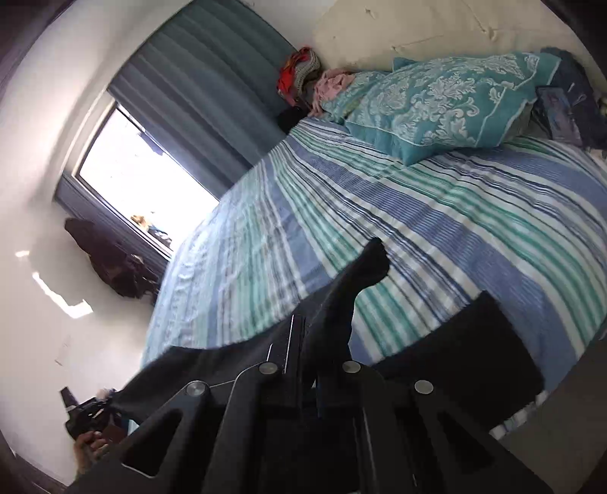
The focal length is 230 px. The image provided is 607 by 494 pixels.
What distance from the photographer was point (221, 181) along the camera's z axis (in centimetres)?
229.9

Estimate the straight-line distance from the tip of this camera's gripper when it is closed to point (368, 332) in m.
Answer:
0.184

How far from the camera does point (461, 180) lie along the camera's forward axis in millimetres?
315

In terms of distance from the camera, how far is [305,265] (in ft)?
1.602

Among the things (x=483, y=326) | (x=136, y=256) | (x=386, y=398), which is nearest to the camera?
(x=386, y=398)

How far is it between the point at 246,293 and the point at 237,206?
2.512 ft

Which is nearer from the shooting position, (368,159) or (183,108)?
(368,159)

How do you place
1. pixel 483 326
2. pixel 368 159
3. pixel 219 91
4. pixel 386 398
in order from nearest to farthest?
pixel 386 398
pixel 483 326
pixel 368 159
pixel 219 91

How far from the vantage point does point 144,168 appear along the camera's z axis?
2591 millimetres

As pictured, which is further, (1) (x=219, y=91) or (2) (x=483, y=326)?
(1) (x=219, y=91)

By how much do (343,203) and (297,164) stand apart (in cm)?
51.2

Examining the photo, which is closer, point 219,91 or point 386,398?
point 386,398

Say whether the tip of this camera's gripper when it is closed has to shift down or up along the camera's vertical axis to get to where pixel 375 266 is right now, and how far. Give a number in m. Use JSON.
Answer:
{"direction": "up", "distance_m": 0.034}

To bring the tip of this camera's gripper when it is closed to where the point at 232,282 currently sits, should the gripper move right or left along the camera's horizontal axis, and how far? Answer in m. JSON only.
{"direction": "left", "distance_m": 0.222}

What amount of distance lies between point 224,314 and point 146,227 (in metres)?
3.108

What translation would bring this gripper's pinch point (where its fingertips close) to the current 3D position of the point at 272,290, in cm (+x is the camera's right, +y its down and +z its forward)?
(-7.7, 2.6, 38.3)

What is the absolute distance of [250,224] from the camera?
2.907ft

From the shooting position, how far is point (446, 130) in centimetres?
30.6

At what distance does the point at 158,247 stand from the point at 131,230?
454 mm

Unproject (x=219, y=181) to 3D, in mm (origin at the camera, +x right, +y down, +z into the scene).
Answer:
(-944, -861, 2292)

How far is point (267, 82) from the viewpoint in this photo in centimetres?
186.7

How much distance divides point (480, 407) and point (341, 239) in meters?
0.374

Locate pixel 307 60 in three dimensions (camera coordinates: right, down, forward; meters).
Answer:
(0.005, -1.807, 1.526)

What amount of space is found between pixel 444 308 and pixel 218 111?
2.416 meters

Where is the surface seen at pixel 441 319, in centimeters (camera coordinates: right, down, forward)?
(15.1, 6.4, 22.7)

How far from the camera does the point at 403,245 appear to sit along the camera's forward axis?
1.091ft

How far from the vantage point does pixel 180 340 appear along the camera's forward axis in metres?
0.679
